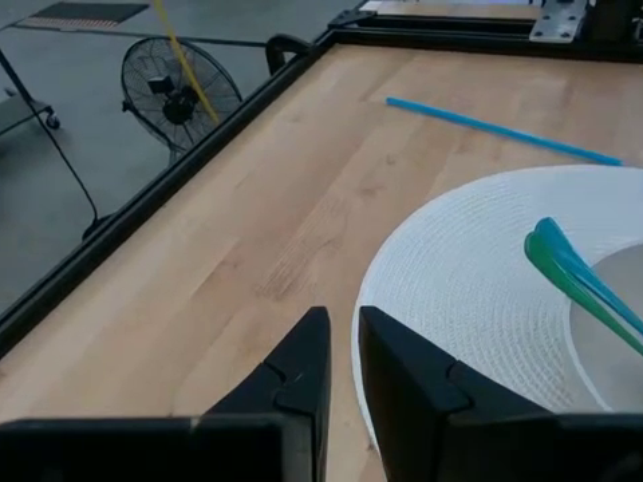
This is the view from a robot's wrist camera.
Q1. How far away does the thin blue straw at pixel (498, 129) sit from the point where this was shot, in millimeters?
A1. about 471 mm

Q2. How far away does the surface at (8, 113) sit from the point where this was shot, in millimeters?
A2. about 2484 mm

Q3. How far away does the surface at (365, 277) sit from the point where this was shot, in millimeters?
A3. about 354 mm

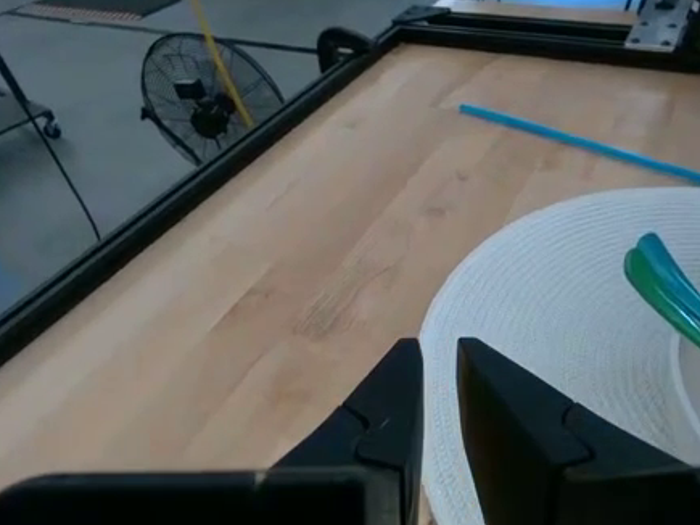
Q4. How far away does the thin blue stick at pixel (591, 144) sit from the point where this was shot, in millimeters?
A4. about 451 mm

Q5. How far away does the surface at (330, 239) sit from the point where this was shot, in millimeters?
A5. about 409 mm

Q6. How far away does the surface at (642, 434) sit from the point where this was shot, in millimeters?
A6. about 255 mm

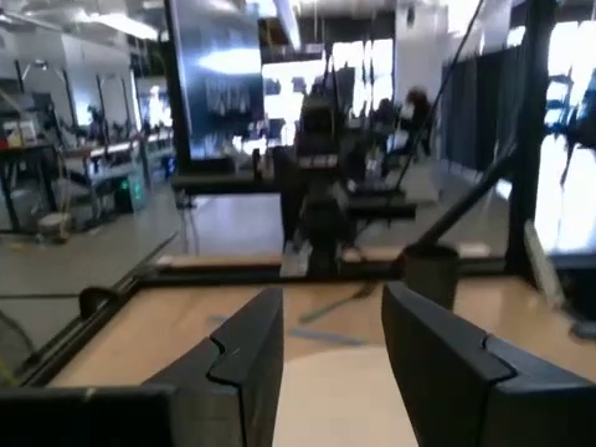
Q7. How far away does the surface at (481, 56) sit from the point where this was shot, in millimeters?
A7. about 3628 mm

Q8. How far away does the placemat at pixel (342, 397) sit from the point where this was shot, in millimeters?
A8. about 452 mm

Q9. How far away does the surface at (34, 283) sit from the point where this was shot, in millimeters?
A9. about 3101 mm

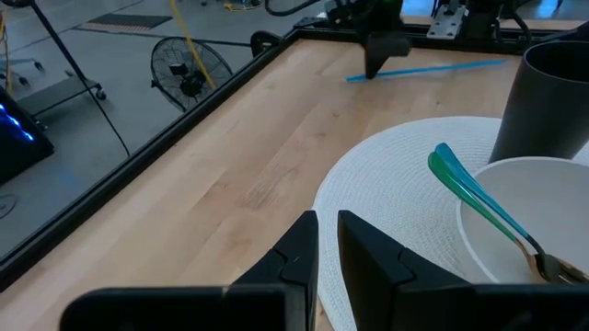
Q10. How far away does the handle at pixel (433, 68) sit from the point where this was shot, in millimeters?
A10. about 516 mm

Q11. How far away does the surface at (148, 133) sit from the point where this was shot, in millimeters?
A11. about 2028 mm

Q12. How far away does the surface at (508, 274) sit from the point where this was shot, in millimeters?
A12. about 241 mm

